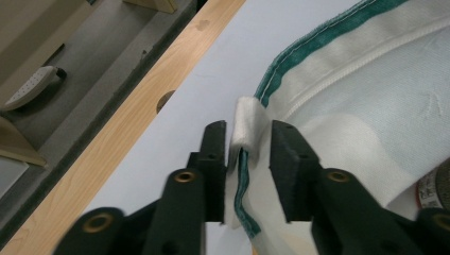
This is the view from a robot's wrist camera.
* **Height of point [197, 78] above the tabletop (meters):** 0.000
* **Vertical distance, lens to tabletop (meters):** 0.231
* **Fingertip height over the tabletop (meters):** 0.134
